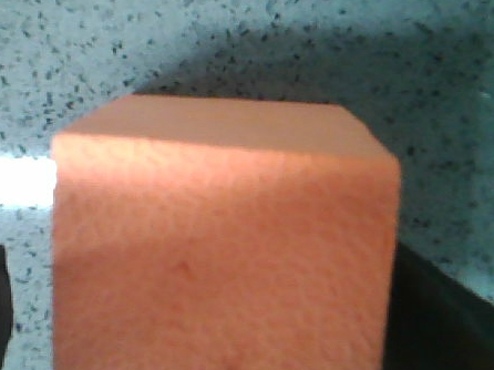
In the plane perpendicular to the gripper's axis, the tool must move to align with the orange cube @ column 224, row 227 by 4 mm to the right and 21 mm up.
